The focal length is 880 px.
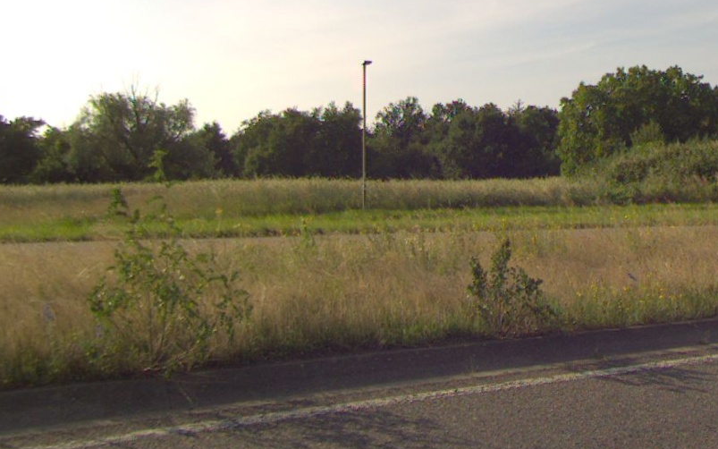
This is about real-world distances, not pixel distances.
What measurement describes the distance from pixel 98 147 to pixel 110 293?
2802 inches

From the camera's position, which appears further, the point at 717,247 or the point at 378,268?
the point at 717,247

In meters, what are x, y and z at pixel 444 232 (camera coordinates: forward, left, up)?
(9.24, -0.92, -0.09)

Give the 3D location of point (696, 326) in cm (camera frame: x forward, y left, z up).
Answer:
(682, -270, -79)

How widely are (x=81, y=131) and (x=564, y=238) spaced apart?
69289 millimetres

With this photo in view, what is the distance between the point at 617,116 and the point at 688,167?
36592mm

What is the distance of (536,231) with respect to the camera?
9.22 meters

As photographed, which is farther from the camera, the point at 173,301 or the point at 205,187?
the point at 205,187

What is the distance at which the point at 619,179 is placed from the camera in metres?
36.7

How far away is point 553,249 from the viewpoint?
859cm

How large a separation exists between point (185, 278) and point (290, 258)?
1140 millimetres

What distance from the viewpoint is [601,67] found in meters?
75.5

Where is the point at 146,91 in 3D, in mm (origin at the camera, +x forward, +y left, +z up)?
(74704, 17025, 10533)

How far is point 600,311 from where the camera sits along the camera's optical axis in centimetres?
683

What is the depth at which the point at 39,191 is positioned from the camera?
1264 inches

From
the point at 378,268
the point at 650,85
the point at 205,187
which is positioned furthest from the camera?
the point at 650,85

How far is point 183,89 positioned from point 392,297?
71842 millimetres

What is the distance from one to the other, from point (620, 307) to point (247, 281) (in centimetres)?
289

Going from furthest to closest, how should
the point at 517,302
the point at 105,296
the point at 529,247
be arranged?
the point at 529,247 > the point at 517,302 > the point at 105,296

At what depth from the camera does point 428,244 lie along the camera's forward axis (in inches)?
314

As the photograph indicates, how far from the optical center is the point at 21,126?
79677 mm

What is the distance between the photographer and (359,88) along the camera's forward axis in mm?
28749

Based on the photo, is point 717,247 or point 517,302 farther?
point 717,247
